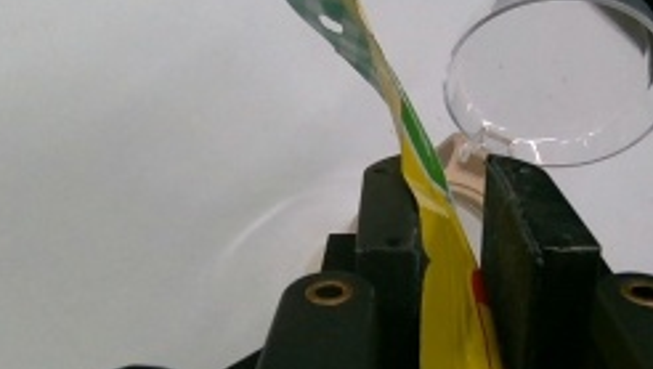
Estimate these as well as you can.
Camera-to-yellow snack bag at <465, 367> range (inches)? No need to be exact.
3
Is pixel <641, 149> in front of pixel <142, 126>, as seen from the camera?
no
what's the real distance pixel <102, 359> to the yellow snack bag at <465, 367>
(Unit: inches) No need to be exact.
9
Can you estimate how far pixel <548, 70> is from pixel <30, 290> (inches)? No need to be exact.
9
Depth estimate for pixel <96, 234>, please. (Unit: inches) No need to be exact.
11
